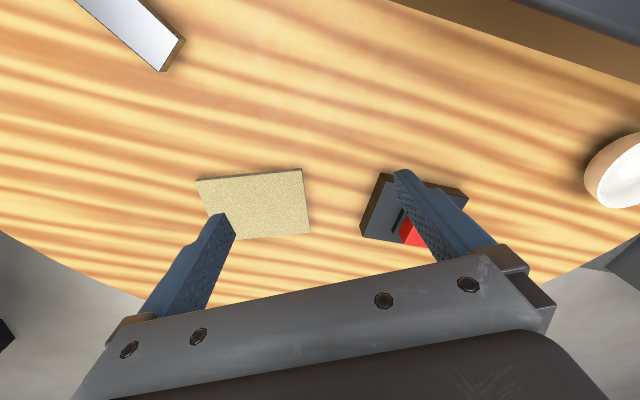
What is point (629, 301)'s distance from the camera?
5.935 ft

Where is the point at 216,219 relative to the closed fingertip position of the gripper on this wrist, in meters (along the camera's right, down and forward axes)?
(-0.059, 0.009, -0.007)

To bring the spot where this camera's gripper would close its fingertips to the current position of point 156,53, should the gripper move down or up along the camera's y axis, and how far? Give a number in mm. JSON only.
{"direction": "up", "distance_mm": 154}

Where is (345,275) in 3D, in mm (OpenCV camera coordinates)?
(49, 144, 448)

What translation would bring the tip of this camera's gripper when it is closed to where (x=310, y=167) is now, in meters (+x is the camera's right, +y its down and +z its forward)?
(-0.007, -0.049, 0.178)

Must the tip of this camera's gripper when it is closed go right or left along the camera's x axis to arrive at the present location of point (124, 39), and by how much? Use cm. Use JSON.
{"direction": "left", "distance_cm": 18.9}

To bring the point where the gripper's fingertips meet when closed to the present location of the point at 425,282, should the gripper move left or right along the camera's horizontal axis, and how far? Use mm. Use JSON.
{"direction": "right", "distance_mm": 34}

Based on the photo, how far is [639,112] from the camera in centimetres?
31.2

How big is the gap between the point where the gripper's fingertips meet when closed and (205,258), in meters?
0.068

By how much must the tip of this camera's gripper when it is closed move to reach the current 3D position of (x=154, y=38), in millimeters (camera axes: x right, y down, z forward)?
(-159, -165, 80)

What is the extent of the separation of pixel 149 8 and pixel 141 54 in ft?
0.140

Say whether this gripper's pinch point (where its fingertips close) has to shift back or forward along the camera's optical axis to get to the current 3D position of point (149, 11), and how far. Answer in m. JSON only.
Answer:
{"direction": "forward", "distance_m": 0.070}

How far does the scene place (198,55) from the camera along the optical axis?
259 mm

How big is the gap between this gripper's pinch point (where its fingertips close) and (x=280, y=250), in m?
0.275

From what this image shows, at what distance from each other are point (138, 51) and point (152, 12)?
4.0cm

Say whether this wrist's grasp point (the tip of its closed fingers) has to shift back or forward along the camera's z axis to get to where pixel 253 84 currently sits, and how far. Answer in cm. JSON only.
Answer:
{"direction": "forward", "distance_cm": 12.1}

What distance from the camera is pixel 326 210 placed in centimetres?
37.0

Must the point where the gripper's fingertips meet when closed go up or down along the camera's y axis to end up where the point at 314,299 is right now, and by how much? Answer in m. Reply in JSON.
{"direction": "down", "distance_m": 0.024}

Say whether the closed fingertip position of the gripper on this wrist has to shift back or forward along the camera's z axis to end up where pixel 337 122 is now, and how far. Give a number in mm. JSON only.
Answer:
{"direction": "forward", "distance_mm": 147}

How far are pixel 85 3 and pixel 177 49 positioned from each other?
3.10 inches
